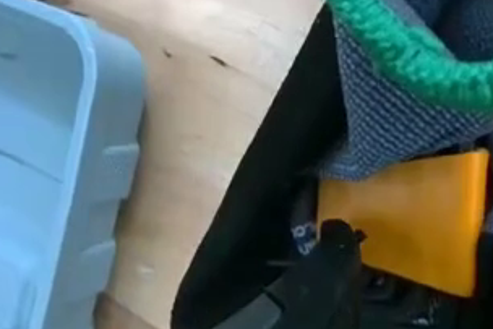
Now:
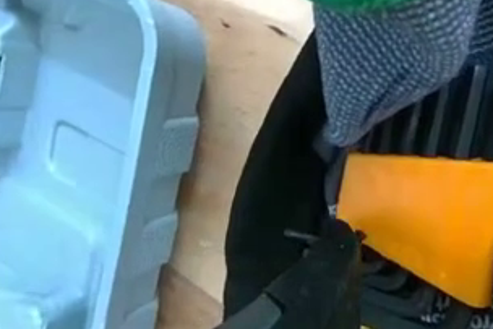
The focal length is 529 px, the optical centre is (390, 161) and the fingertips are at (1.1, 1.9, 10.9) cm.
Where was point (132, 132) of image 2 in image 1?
[69, 160]
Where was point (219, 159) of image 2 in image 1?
[159, 186]
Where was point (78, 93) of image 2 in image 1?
[12, 120]
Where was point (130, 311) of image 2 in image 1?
out of view
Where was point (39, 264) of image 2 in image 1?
out of view
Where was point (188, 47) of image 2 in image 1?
[129, 77]
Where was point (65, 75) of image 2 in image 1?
out of view
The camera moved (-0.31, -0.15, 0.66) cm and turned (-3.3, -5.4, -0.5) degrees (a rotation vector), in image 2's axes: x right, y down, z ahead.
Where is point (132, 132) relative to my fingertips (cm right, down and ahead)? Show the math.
Same point in image 1: (69, 160)
Lens distortion: small
Corrected for the turn = (69, 160) rotated by (3.3, 5.4, 0.5) degrees = (133, 128)
Disparity in y = 128 - 132 = -4 px, too small to triangulate
Depth by eye ≈ 11.6 cm
Right of the camera = (x - centre x) × depth / focal length = (132 - 390) × 11.6 / 529 = -5.7 cm
Down from the camera = (y - centre y) × depth / focal length = (132 - 161) × 11.6 / 529 = -0.6 cm
Offset = (right, down, depth) - fingertips = (-5.7, -0.6, 11.6) - (1.1, 1.9, 10.9) = (-6.8, -2.5, 0.7) cm
Between the fingers? no
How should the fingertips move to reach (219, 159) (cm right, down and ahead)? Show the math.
Same point in image 1: (159, 186)
Lens distortion: small
Corrected for the turn = (159, 186) rotated by (3.3, 5.4, 0.5) degrees = (216, 153)
Disparity in y = 153 - 159 = -6 px, too small to triangulate
Depth by eye ≈ 13.5 cm
Right of the camera = (x - centre x) × depth / focal length = (219 - 390) × 13.5 / 529 = -4.4 cm
Down from the camera = (y - centre y) × depth / focal length = (159 - 161) × 13.5 / 529 = -0.1 cm
Offset = (right, down, depth) - fingertips = (-4.4, -0.1, 13.5) - (1.1, 1.9, 10.9) = (-5.5, -2.0, 2.6) cm
Between the fingers? no
